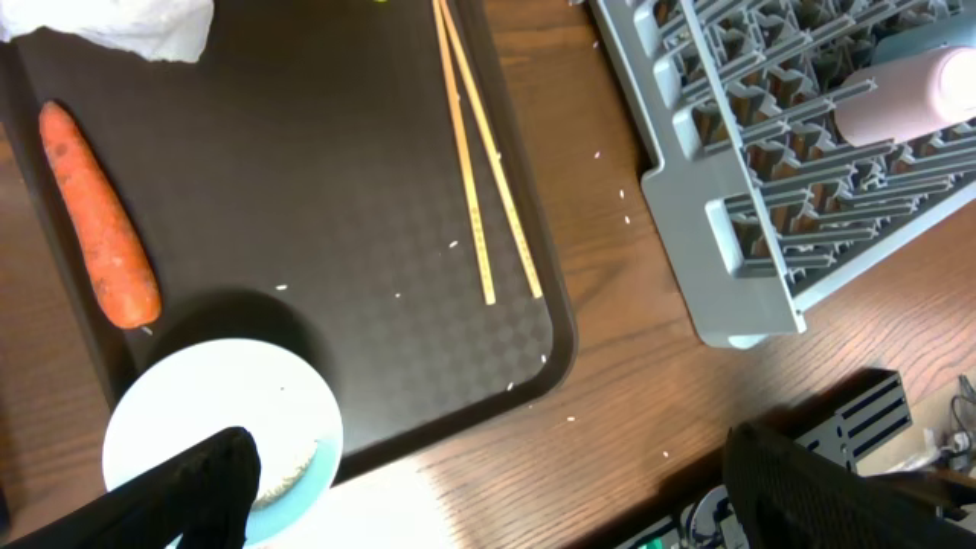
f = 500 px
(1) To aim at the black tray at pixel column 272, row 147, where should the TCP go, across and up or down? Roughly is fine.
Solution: 15 cm to the left and 0 cm up.
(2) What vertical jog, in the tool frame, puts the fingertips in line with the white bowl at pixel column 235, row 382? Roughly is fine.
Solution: 12 cm down.
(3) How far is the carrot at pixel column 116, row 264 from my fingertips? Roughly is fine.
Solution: 28 cm.
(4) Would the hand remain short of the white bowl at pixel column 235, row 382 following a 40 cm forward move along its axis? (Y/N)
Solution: N.
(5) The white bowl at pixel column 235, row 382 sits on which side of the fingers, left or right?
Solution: Left.
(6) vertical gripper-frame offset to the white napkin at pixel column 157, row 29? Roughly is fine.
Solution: 8 cm up.
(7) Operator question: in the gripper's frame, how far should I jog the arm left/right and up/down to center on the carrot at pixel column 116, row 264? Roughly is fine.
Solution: 21 cm to the left and 4 cm down.
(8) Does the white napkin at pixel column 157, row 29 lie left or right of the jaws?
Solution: Left.
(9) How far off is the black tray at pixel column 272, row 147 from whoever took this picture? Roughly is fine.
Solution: 33 cm.
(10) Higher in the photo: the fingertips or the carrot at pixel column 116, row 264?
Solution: The carrot at pixel column 116, row 264.
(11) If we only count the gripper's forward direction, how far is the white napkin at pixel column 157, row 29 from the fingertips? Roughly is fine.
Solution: 26 cm.
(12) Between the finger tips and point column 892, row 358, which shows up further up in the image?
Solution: Point column 892, row 358.
